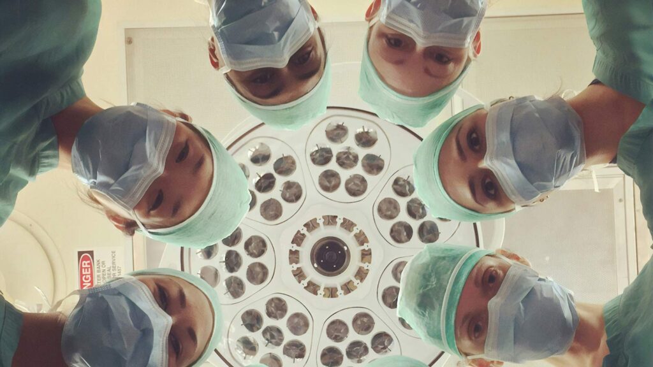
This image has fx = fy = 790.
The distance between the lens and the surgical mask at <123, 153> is 1.12 m.
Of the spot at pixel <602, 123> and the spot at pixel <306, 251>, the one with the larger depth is the spot at pixel <306, 251>.
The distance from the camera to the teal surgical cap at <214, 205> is 1.21 m.
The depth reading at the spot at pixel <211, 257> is 1.36 m.
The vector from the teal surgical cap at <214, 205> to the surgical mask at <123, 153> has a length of 0.16 m.
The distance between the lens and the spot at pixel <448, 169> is 1.21 m.
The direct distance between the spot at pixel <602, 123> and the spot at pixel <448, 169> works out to 0.23 m.
